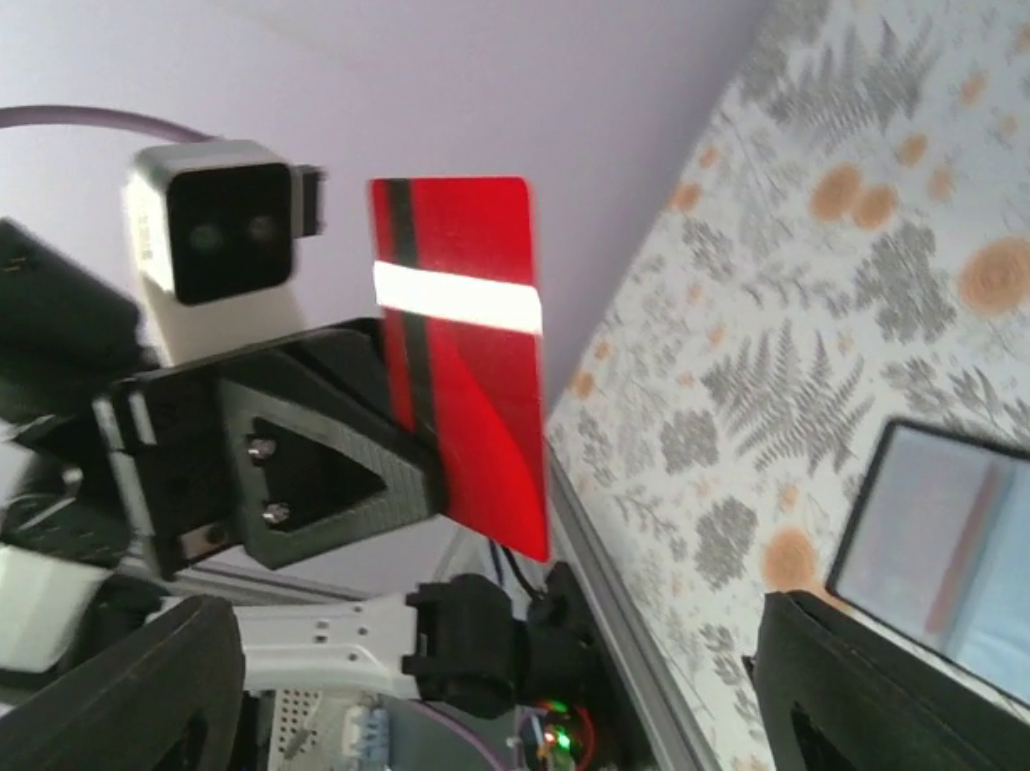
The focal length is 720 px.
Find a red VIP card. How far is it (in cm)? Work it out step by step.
Pixel: (456, 274)
Endpoints: (451, 178), (470, 528)
Span in the image = √((470 - 451)² + (528 - 178)²) = 351 px
True span ≈ 8.3 cm
Distance from the camera = focal length · true span / span in the image = 720 · 8.3 / 351 = 17.0 cm
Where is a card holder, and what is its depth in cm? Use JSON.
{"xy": [1020, 560], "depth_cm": 31.1}
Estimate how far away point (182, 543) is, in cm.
22.5
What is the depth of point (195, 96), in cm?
59.8
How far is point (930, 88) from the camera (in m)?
0.446
